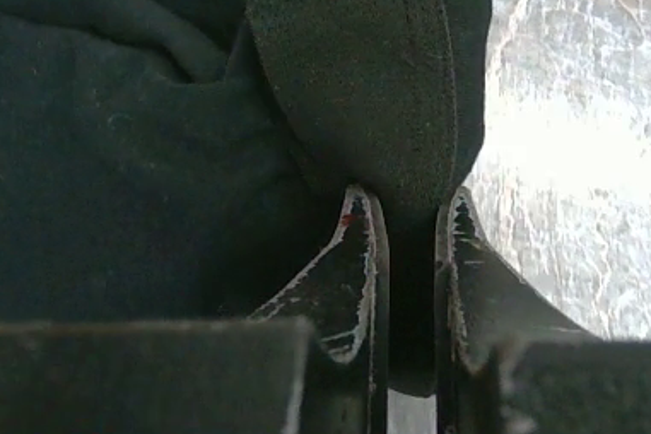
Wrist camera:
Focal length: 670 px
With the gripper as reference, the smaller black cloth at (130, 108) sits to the left.
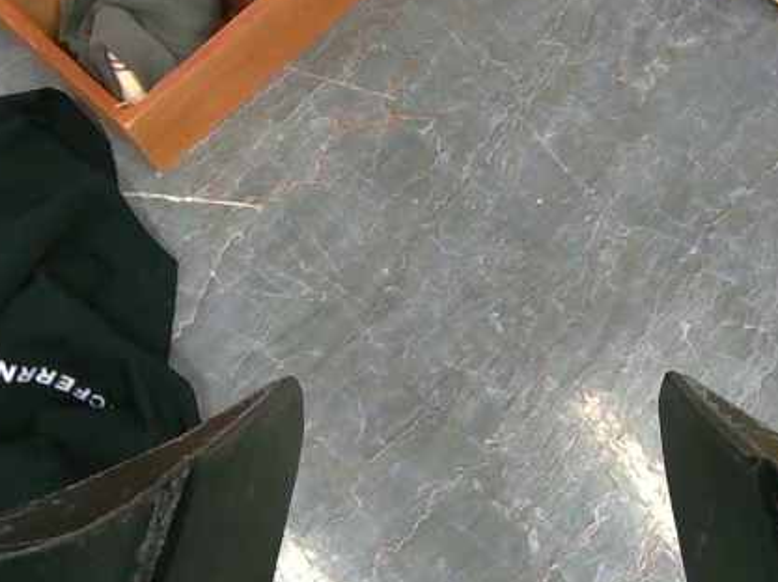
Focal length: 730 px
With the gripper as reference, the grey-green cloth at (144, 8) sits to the left.
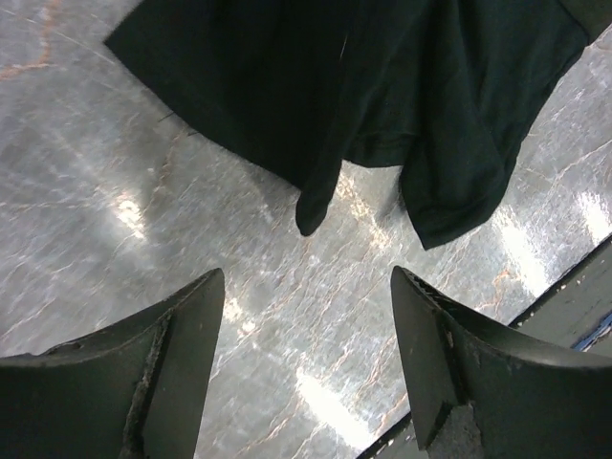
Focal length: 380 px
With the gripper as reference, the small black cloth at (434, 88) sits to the right.
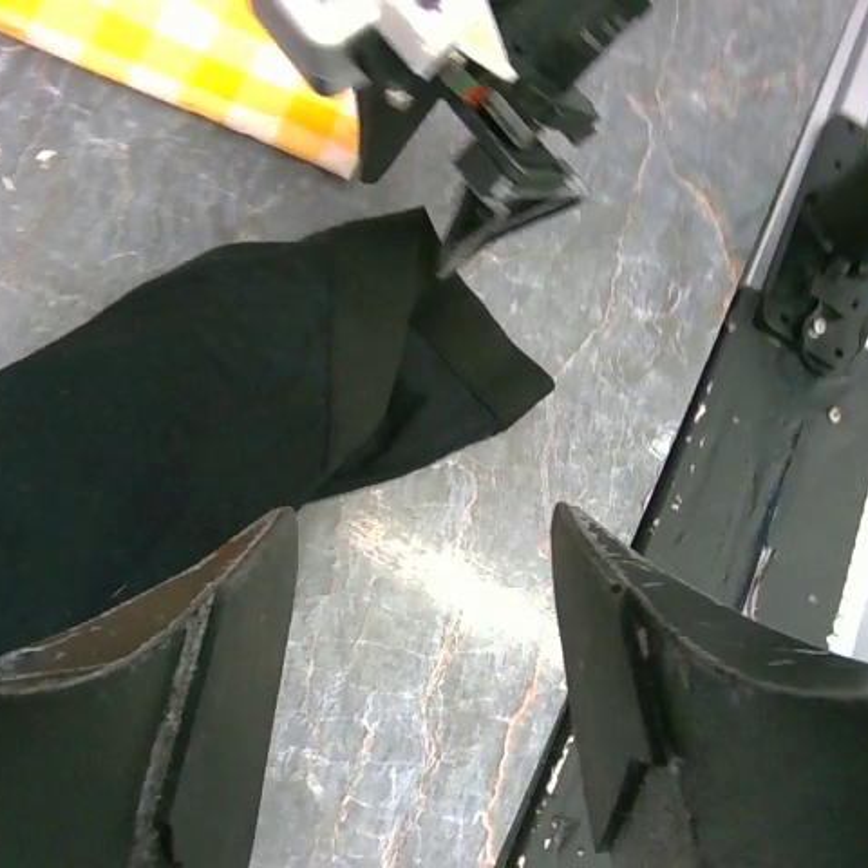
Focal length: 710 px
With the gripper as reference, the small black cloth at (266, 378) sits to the left.
